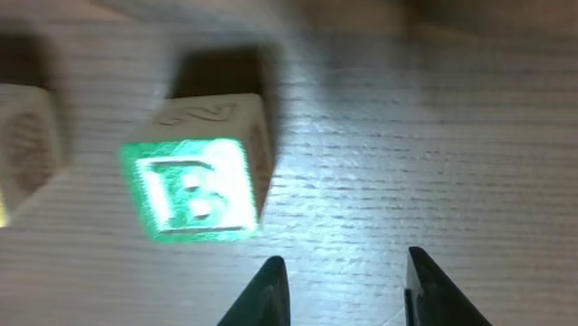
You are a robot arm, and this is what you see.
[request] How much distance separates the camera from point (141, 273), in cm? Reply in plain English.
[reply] From the viewpoint of this photo, point (141, 273) is 16.6cm away.
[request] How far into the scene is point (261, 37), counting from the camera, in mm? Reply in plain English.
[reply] The z-distance from the camera to point (261, 37) is 118mm.
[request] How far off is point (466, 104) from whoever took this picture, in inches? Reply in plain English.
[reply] Point (466, 104) lies at roughly 4.7in from the camera.
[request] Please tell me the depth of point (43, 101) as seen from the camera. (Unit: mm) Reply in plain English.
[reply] Seen from the camera, point (43, 101) lies at a depth of 132mm.
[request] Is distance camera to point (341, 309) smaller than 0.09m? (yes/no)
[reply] no
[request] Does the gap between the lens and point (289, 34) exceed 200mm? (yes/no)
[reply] no
